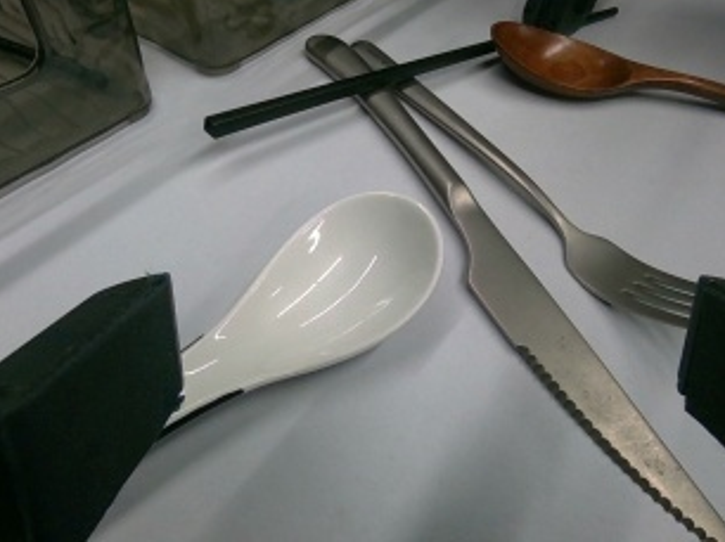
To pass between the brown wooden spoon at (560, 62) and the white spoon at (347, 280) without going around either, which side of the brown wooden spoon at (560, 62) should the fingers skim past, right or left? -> Left.
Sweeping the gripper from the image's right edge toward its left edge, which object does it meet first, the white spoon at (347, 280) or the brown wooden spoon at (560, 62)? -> The brown wooden spoon.
